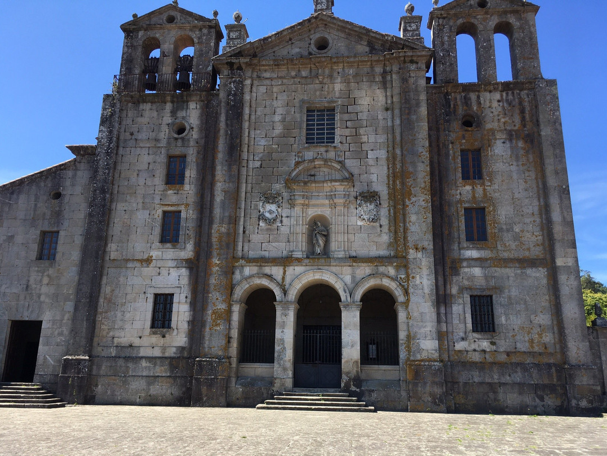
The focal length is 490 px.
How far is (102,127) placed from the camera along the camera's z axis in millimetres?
22979

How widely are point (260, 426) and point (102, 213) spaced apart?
1311cm

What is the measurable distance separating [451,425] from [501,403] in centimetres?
549

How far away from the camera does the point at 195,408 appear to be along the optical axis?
18.2 metres

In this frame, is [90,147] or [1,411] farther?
[90,147]

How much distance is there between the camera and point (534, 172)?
20.7m

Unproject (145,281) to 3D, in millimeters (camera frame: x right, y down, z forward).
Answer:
(-6774, 2278, 20808)

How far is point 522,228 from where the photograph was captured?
66.0 feet

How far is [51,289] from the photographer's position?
21400 mm

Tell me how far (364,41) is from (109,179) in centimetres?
1337

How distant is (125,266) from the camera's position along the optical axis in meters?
21.1

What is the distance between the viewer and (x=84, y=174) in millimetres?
22853

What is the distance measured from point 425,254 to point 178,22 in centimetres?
1653

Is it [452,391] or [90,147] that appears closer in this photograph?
[452,391]

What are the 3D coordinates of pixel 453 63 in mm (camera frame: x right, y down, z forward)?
(6952, -7590, 22489)

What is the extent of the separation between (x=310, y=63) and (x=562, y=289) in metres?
14.4

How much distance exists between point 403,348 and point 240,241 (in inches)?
312

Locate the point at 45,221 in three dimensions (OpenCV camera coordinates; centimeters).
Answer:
(-1183, -30, 2229)

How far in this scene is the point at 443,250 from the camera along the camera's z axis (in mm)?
20113

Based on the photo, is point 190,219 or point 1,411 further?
point 190,219

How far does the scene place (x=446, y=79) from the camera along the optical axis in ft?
72.9
